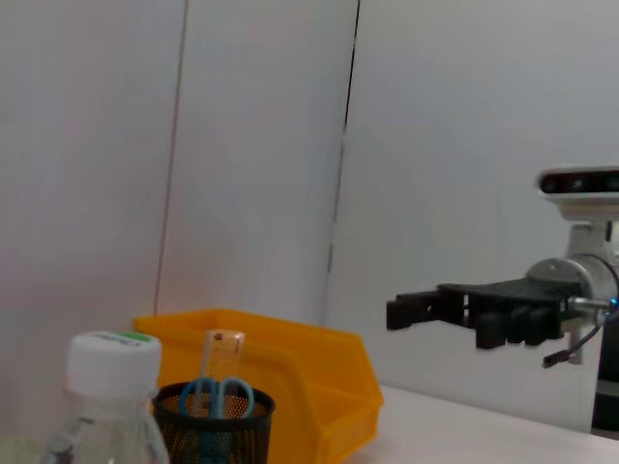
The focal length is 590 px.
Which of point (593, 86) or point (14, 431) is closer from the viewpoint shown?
point (14, 431)

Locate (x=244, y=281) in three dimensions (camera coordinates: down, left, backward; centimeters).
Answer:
(6.0, 7.4, -74.4)

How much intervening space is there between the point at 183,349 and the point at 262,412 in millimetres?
146

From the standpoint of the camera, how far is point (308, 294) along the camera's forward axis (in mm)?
906

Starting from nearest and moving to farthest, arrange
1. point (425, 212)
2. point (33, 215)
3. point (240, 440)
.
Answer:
point (240, 440) < point (33, 215) < point (425, 212)

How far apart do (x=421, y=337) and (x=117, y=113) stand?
1.857 ft

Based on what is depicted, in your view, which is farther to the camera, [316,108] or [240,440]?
[316,108]

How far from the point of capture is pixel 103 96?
0.52 meters

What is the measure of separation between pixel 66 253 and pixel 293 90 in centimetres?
40.7

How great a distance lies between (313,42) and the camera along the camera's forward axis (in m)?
0.83

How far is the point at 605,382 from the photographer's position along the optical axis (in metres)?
2.13

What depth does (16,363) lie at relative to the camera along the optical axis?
1.547 ft

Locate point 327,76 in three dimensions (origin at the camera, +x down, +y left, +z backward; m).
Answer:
(-0.235, -0.037, -0.877)

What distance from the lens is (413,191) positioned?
2.943 feet

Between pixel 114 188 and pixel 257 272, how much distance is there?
0.27 metres

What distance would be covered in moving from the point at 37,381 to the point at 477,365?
598 millimetres

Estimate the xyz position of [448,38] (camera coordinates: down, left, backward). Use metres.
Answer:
(-0.291, -0.215, -0.878)

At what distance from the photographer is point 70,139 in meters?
0.49

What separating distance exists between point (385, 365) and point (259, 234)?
31.6cm

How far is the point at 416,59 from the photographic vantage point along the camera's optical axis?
0.90 metres

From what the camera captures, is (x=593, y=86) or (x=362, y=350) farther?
(x=593, y=86)

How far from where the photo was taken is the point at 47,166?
474 mm

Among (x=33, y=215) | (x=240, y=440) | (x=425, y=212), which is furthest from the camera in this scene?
(x=425, y=212)
